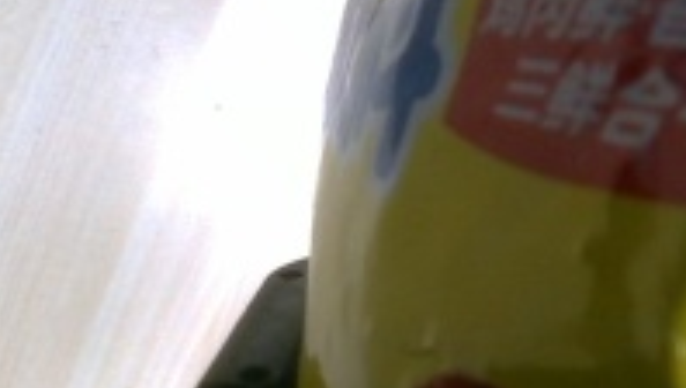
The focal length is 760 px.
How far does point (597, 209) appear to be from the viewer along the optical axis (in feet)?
0.173

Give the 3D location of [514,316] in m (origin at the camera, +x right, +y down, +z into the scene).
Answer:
(0.013, 0.009, 0.055)

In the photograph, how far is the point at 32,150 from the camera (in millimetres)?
201

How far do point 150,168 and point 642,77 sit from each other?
0.203 metres

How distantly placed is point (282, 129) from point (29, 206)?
0.354 ft

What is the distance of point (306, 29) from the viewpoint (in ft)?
0.935

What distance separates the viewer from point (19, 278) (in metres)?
0.211

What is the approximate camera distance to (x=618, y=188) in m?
0.052

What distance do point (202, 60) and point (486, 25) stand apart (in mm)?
192

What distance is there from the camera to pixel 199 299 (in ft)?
0.930

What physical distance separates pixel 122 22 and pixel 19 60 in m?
0.032

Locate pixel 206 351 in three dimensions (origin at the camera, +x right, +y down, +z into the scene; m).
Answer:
(-0.052, 0.062, 0.298)

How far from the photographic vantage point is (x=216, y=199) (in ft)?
0.896

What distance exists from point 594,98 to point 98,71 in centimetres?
17.8

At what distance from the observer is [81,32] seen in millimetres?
202

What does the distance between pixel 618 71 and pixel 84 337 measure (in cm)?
21.7

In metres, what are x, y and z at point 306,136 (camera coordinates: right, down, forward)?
(-0.013, -0.022, 0.309)

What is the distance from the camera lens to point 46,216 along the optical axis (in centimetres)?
21.2
